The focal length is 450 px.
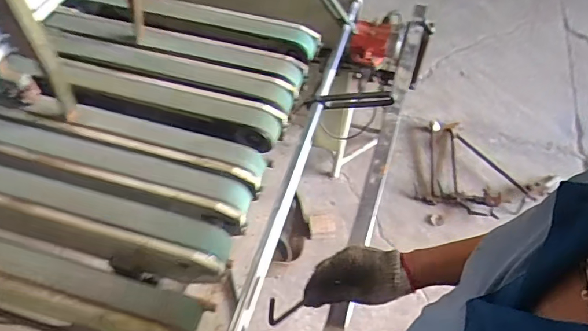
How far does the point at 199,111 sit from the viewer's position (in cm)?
78.3

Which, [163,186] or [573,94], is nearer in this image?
[163,186]

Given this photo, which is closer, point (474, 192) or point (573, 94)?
point (474, 192)

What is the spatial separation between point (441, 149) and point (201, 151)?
50.12 inches

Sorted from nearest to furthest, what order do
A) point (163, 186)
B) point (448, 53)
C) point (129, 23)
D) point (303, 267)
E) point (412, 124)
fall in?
point (163, 186), point (129, 23), point (303, 267), point (412, 124), point (448, 53)

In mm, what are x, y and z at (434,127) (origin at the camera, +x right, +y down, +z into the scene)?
(577, -158, 1825)

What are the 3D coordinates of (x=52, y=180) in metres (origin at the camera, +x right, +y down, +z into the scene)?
(-0.375, 0.023, 0.692)

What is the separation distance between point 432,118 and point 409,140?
0.165m

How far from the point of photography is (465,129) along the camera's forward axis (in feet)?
5.971

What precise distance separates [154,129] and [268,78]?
22.2cm

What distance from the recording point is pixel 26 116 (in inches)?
29.77

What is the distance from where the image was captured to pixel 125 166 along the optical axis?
0.704 meters

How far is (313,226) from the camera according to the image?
154.5cm

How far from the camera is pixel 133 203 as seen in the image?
2.163ft

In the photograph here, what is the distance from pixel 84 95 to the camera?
31.02 inches

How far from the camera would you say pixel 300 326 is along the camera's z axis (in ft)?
4.582

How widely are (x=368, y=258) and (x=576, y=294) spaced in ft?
1.196

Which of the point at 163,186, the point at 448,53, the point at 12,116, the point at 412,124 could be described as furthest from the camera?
the point at 448,53

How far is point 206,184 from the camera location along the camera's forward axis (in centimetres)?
68.4

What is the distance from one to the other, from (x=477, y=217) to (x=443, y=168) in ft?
0.745

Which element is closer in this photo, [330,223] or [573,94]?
[330,223]

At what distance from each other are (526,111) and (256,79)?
57.44 inches

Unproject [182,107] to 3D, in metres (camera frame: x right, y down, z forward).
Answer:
(-0.197, -0.101, 0.785)
